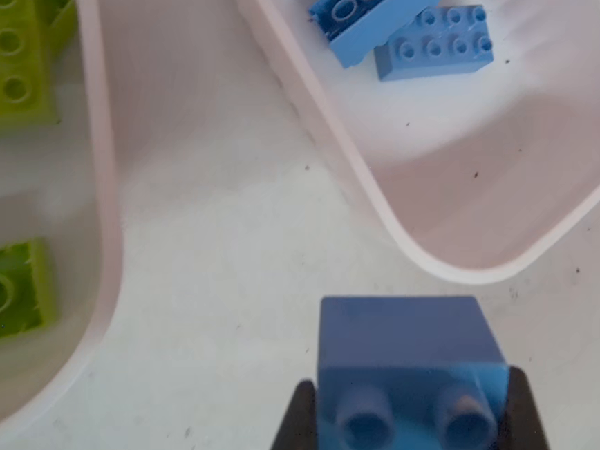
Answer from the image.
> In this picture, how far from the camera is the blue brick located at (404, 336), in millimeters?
85 millimeters
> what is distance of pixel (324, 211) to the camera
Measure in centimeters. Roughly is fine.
24 centimeters
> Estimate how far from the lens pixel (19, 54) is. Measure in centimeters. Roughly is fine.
17 centimeters
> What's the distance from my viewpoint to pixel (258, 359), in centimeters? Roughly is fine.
23 centimeters
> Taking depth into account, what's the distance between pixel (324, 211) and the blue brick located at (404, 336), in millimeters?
157 millimeters
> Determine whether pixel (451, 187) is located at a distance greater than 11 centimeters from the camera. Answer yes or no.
yes
